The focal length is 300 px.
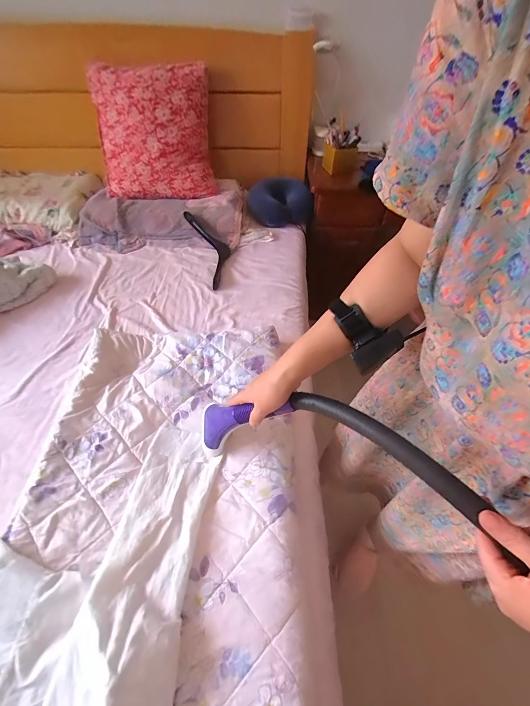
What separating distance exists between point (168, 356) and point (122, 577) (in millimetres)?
474

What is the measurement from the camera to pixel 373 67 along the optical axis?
120.6 cm

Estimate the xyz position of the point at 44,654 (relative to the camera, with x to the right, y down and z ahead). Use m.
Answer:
(-0.316, 0.433, 0.436)

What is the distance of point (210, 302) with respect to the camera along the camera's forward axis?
3.341 ft

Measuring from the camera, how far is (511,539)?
0.885ft

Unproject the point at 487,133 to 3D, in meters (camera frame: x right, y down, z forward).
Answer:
(0.135, -0.134, 0.185)

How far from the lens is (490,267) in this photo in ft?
0.718

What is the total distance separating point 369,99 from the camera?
1.277 meters

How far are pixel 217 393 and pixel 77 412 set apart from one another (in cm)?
31.4

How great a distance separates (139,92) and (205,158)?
32.1cm

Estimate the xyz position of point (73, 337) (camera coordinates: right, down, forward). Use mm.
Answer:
(-592, -49, 939)

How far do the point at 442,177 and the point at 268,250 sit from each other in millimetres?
1019

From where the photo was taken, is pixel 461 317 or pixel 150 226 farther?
pixel 150 226

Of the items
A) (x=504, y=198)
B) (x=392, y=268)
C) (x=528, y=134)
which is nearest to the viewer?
(x=528, y=134)

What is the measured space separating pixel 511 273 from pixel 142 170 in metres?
1.491

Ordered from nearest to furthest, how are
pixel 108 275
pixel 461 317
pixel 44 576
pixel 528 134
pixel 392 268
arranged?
1. pixel 528 134
2. pixel 461 317
3. pixel 392 268
4. pixel 44 576
5. pixel 108 275

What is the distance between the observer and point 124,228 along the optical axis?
4.203 ft

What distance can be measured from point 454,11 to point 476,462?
16.44 inches

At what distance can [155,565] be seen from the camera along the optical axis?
0.500 m

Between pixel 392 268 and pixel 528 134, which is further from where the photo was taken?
pixel 392 268

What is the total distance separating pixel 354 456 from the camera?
0.616 metres

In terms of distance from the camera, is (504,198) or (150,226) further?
(150,226)

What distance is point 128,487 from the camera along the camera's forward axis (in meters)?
0.595
